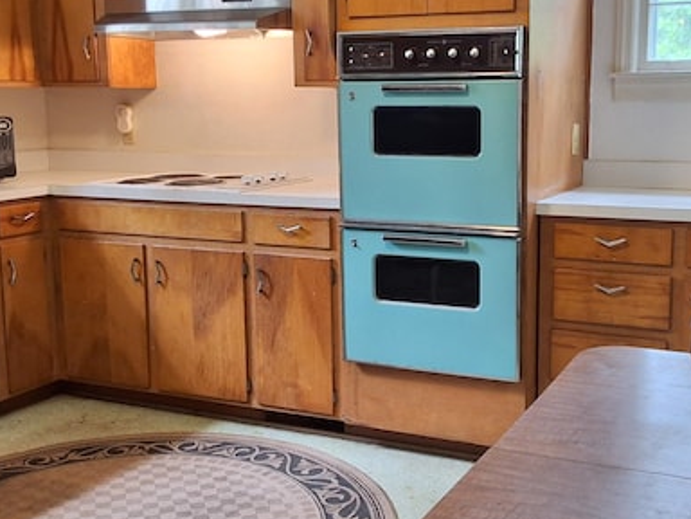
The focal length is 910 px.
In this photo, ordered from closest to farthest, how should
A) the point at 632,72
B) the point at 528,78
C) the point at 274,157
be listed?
1. the point at 528,78
2. the point at 632,72
3. the point at 274,157

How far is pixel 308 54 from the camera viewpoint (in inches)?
139

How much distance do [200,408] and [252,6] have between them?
161 centimetres

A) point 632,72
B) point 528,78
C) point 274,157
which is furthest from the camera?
point 274,157

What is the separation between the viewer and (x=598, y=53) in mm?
3426

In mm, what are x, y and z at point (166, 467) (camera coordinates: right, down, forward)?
(-613, 716, 3207)

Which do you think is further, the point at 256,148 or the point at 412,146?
the point at 256,148

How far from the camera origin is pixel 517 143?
282 centimetres

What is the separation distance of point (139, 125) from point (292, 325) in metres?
1.52

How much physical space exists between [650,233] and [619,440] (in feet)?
5.78

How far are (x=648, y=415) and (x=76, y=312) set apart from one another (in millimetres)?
3045

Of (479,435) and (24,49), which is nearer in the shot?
(479,435)

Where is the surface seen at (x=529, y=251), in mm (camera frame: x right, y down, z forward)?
(600, -26, 2938)

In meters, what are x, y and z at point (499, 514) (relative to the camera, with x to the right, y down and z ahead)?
(0.17, 0.28, 1.01)

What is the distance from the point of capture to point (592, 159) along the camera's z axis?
137 inches

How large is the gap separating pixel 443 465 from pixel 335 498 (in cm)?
44

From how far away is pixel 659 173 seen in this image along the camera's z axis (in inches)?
132

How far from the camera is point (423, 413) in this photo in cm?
322

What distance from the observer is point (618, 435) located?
1234 mm

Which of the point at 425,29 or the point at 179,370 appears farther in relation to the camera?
the point at 179,370

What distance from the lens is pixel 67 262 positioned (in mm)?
3894

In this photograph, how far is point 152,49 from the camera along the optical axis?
429 centimetres

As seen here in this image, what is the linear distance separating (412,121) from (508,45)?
408 mm
